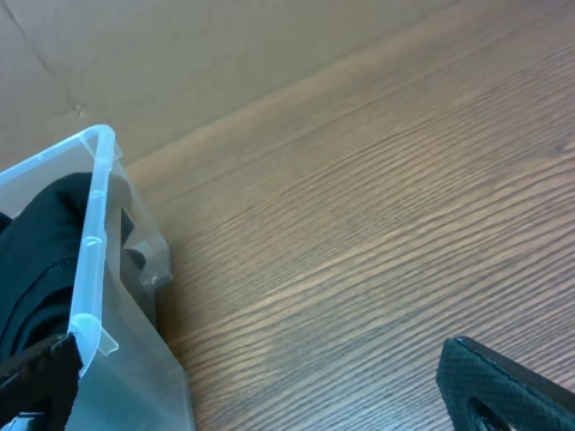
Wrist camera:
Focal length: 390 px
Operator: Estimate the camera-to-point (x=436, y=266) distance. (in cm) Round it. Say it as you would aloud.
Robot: twenty-eight centimetres
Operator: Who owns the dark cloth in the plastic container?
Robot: The photo can't tell me who owns it.
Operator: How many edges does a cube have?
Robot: Twelve edges
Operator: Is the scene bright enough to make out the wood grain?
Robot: Yes, the lighting is good enough to see the wood grain clearly.
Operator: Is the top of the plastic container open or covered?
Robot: Open
